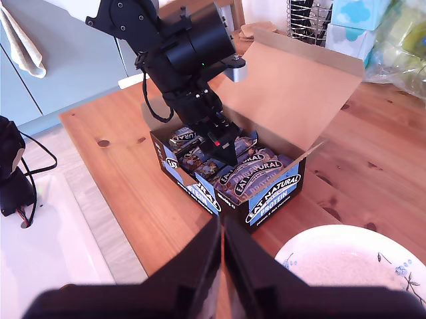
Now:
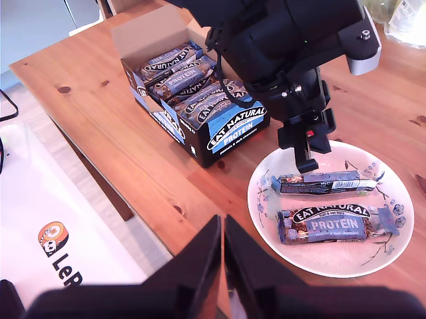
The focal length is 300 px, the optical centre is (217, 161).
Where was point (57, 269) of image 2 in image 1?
out of view
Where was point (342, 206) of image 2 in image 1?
hidden
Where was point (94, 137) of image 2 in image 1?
[122, 194]
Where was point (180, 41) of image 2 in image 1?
hidden
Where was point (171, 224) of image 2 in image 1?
hidden
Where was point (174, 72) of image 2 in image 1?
hidden
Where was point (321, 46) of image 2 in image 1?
moved
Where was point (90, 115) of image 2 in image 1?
[123, 171]
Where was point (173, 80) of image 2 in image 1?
hidden
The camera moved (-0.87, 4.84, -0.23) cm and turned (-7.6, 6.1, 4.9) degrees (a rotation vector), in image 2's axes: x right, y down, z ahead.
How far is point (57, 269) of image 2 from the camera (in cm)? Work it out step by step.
Match in image 1: out of view, so can't triangulate
Estimated depth: about 36.8 cm
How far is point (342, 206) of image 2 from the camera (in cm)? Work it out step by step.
Match in image 1: hidden, so can't triangulate
Estimated depth: about 37.3 cm
